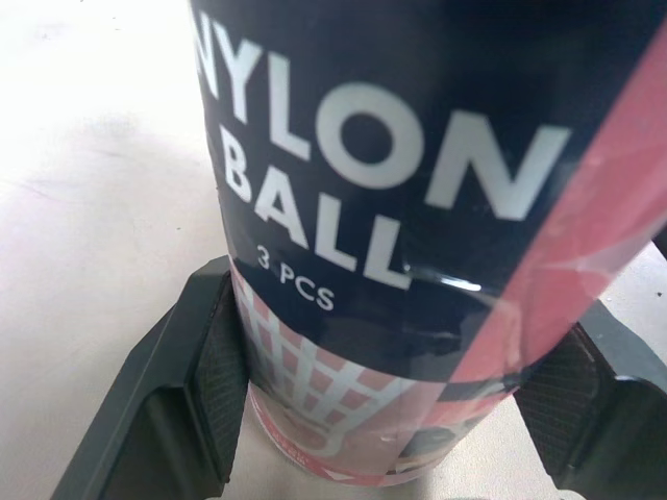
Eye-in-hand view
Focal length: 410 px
* **foreground pick, the spot at pixel (582, 339) vs the spot at pixel (121, 308):** the spot at pixel (582, 339)
* **viewer distance to the spot at pixel (215, 286):** 70 mm
* **the spot at pixel (584, 466) depth:** 62 mm
* **the spot at pixel (29, 186) z distance from camera:** 135 mm
